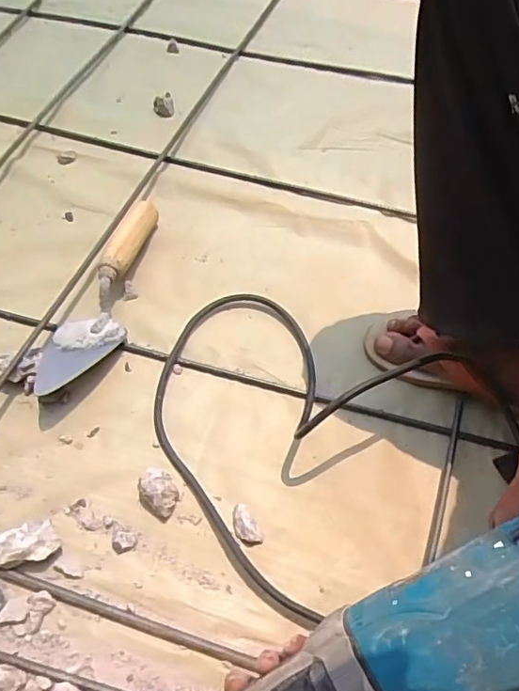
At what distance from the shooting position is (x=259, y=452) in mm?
515

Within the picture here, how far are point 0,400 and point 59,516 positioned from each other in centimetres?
13.2

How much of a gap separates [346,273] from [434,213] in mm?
180

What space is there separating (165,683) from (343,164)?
609 mm

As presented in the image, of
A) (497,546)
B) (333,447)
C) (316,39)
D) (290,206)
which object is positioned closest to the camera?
(497,546)

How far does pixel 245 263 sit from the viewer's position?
2.037ft

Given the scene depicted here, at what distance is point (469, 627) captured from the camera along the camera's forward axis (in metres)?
0.246

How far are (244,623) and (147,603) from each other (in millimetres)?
84

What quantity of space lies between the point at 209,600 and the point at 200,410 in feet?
0.574

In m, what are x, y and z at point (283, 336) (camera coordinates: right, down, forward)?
(0.026, -0.010, 0.577)

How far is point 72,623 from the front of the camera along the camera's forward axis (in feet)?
1.412

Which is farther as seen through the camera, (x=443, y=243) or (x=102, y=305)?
(x=102, y=305)

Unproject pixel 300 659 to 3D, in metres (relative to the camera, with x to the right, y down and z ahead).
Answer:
(0.022, 0.172, 0.287)

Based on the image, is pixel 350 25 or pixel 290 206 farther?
pixel 350 25

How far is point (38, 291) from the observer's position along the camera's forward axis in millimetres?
578

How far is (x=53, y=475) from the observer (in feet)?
1.601

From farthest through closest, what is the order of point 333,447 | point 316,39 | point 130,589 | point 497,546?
point 316,39
point 333,447
point 130,589
point 497,546

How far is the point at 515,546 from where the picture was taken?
26.9 cm

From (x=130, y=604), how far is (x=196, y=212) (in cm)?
43.0

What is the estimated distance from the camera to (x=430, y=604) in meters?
0.262

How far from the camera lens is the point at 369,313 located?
1.946 feet

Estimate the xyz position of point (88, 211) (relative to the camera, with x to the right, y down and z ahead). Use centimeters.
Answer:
(-20.3, -16.0, 63.9)
